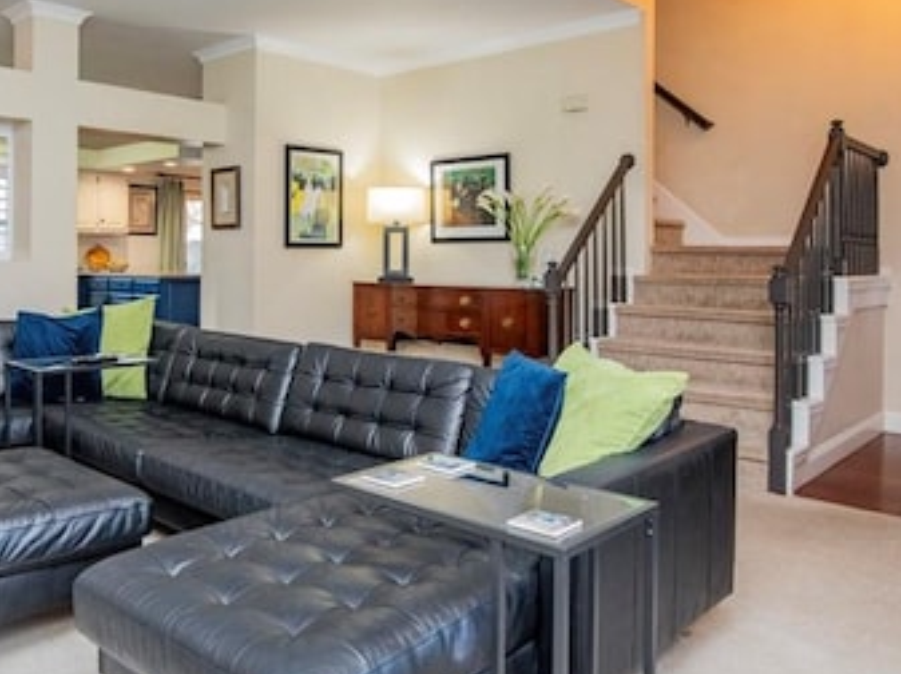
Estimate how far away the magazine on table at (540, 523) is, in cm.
153.1
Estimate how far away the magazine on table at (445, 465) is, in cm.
198.3
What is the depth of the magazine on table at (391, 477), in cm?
186.7
